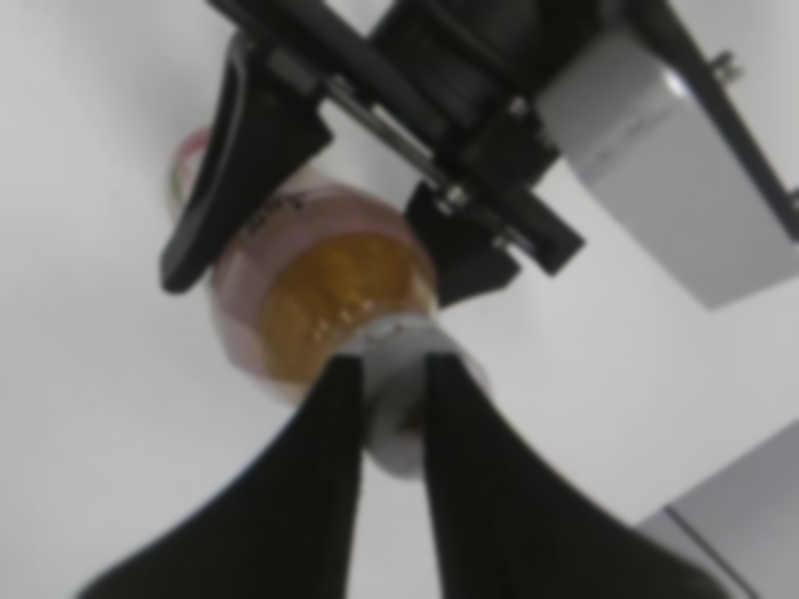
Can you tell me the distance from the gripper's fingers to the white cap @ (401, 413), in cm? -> 0.9 centimetres.
